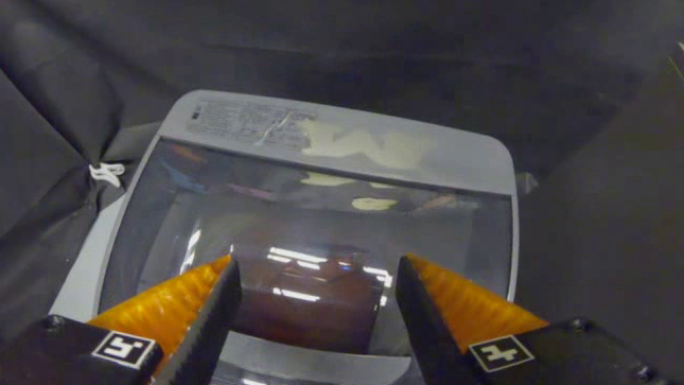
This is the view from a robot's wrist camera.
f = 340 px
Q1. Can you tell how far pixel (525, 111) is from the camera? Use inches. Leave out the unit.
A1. 29.2

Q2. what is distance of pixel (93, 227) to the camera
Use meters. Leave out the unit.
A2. 1.018

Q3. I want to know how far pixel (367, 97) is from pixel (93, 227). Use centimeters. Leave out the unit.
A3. 109.7

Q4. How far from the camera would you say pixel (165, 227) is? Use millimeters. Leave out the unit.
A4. 301

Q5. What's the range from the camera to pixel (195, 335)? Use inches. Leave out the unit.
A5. 3.8

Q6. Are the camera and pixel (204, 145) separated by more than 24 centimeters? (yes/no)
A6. yes

